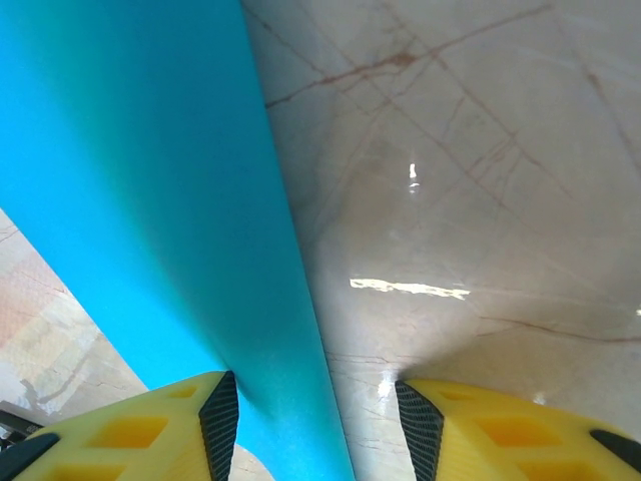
pointing at the sheet at column 150, row 180: required horizontal and vertical move
=> 0.03 metres left, 0.05 metres up
So how far away from us is the sheet at column 150, row 180 in this picture?
=> around 0.07 metres
